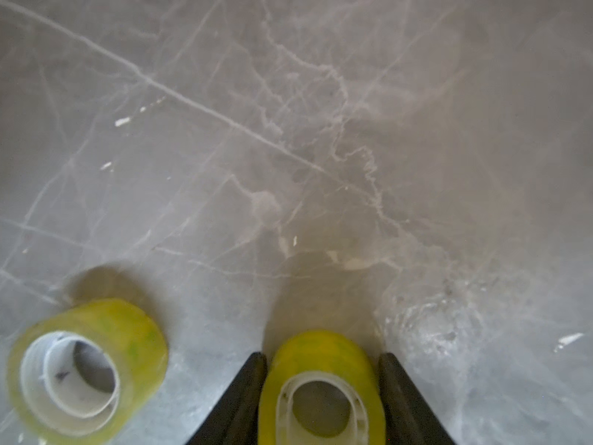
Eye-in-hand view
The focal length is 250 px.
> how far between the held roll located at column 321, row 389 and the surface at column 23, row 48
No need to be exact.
170 mm.
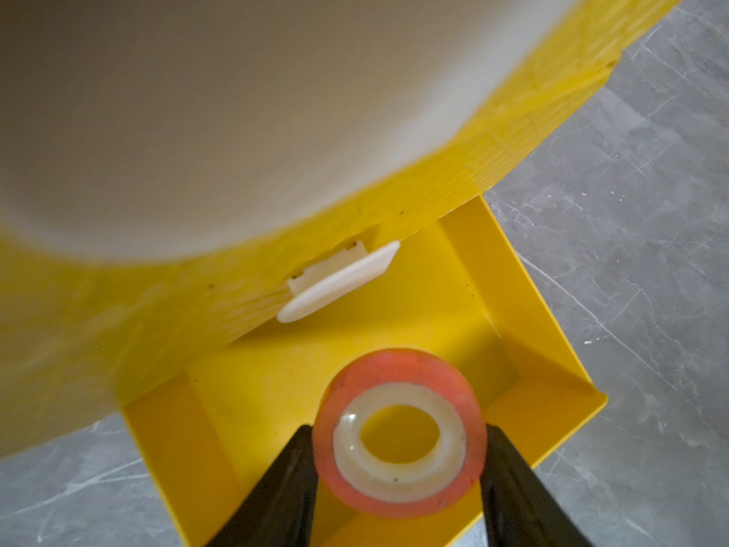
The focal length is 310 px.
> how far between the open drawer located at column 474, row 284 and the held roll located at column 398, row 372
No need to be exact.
142 mm.
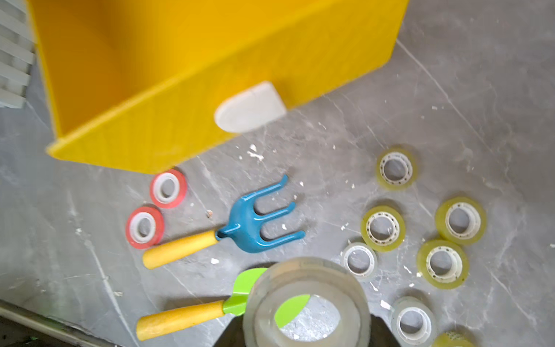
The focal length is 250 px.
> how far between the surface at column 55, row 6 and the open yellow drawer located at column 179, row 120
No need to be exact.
110 mm.
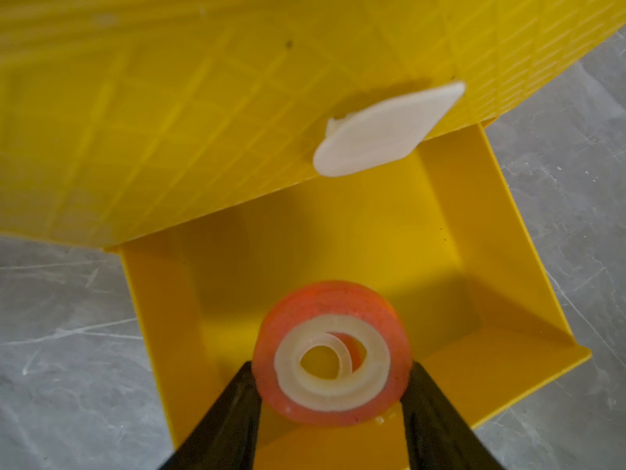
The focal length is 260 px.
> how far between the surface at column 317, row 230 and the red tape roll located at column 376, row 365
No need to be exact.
107 mm.
